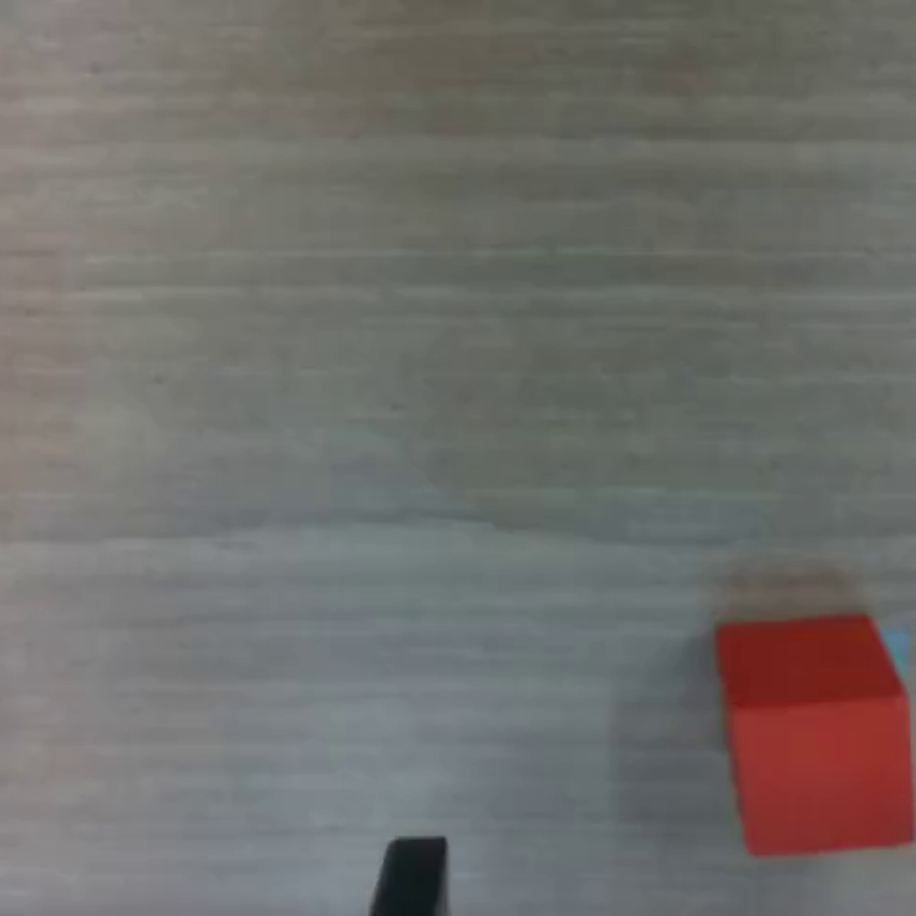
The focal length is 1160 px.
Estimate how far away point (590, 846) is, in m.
0.208
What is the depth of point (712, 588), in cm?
18.9
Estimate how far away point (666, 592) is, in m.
0.190
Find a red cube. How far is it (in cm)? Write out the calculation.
Position in the image: (817, 701)
Edge pixels: (807, 620), (830, 850)
Size in pixels = √((830 − 807)² + (850 − 620)²) = 231 px
Real size ≈ 3.5 cm
Depth = focal length × real size / size in pixels = 1160 × 3.5 / 231 = 17.6 cm
